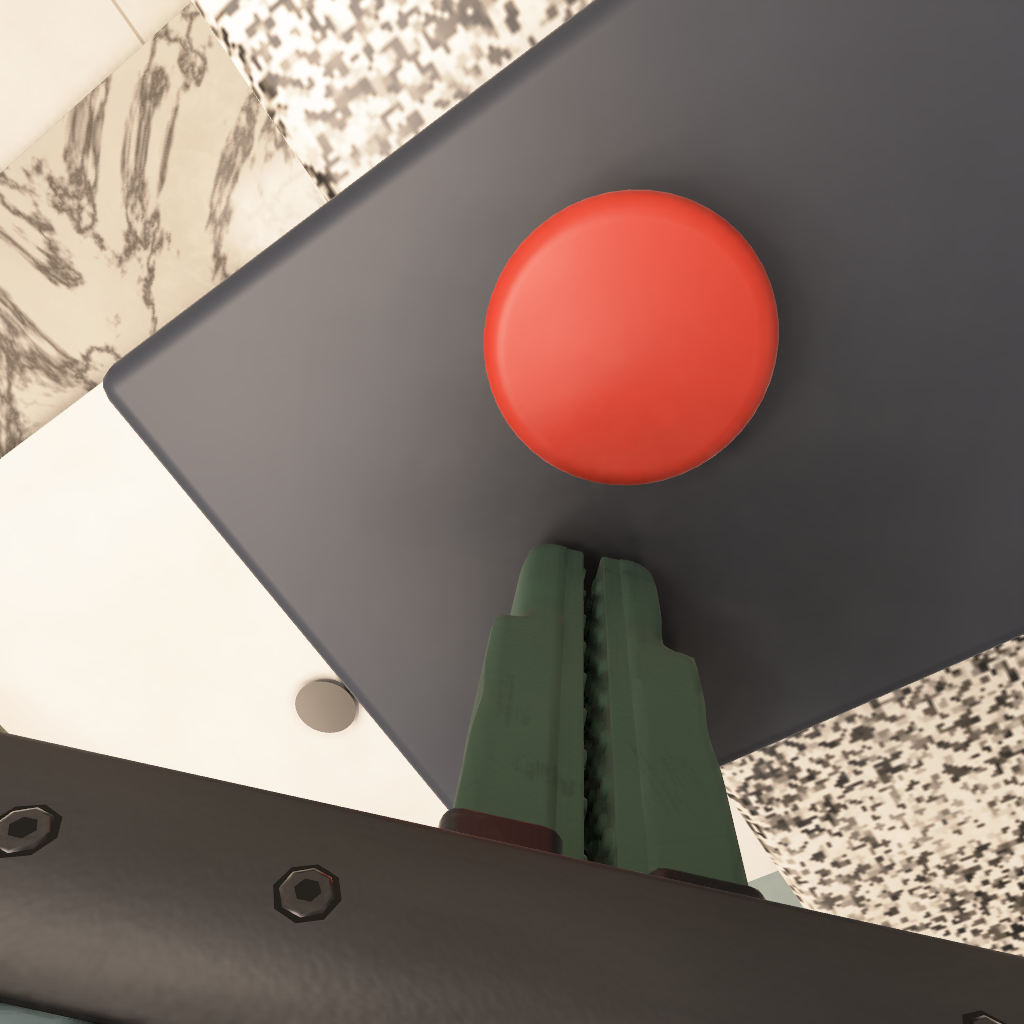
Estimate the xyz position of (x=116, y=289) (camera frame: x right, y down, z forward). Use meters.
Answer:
(-0.542, -0.305, 1.063)

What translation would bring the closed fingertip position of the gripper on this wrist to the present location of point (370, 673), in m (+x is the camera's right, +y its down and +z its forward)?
(-0.044, 0.018, 0.014)

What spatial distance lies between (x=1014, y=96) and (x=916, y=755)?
17.0 centimetres

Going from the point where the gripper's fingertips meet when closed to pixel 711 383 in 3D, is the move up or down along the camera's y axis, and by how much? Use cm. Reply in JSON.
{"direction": "up", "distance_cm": 3.6}

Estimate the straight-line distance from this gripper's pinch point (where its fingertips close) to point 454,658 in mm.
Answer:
31

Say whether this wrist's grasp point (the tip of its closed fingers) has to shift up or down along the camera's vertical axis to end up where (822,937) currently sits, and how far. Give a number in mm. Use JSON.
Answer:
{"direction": "down", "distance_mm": 17}

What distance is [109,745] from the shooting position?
4.374 feet

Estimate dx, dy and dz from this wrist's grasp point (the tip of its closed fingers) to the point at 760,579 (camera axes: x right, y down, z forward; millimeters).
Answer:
(35, -3, -1)

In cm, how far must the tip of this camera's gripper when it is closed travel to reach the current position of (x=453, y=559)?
2.6

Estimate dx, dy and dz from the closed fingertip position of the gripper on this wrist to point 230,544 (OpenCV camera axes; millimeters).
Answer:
(-71, -10, 6)

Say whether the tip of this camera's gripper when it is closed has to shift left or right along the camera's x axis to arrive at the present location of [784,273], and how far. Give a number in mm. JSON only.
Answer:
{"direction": "right", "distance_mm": 32}

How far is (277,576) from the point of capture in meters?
0.158

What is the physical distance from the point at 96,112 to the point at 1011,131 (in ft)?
3.747

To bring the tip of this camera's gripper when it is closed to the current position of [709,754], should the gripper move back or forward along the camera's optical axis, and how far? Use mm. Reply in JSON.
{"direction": "back", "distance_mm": 52}

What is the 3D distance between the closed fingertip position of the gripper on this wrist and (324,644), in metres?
0.055

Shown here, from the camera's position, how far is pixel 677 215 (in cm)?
10.7

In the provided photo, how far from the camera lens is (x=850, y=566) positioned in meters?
0.148

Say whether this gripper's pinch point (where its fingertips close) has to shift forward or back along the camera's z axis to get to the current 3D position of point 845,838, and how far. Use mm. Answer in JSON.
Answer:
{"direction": "forward", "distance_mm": 80}

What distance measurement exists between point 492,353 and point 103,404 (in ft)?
3.759

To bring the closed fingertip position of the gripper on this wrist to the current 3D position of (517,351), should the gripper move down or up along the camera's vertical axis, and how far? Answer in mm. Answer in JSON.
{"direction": "up", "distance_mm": 40}
